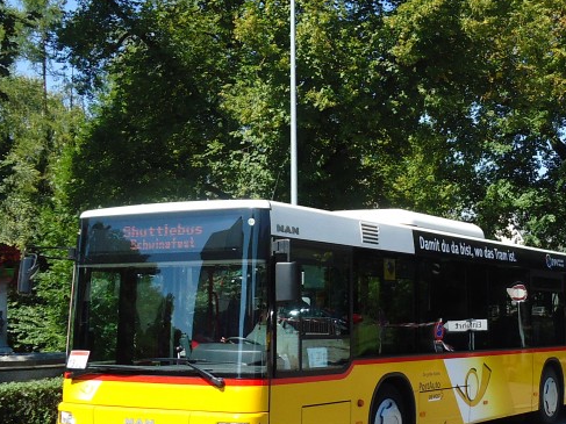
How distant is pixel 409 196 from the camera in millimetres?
29729

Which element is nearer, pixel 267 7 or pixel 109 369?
pixel 109 369

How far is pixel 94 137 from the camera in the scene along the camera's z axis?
2897 cm

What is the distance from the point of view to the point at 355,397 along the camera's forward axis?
1073 cm

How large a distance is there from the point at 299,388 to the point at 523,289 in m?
6.10

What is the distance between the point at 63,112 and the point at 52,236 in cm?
1467

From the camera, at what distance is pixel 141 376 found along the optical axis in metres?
9.84

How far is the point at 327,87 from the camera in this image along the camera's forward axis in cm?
2399

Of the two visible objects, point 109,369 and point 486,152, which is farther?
point 486,152

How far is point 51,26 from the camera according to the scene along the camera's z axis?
30487 millimetres

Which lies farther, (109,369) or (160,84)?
(160,84)

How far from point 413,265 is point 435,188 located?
17827 mm

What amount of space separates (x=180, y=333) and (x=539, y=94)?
19894 mm

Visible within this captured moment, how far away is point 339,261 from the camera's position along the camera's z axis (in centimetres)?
1074

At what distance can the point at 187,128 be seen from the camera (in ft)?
91.9

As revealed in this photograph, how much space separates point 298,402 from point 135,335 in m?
1.76

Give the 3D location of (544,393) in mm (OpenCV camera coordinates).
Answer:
(4190, 2906, 15447)

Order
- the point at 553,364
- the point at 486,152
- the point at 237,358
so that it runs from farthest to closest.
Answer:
the point at 486,152 → the point at 553,364 → the point at 237,358

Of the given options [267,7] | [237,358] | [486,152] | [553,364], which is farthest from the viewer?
[486,152]

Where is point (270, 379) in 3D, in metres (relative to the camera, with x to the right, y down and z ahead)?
(-0.11, 1.58, 9.34)

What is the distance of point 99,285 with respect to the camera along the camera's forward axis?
10463 mm

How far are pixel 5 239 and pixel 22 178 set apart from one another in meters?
3.32

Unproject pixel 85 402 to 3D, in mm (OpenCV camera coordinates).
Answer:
(-1970, 1922, 10185)
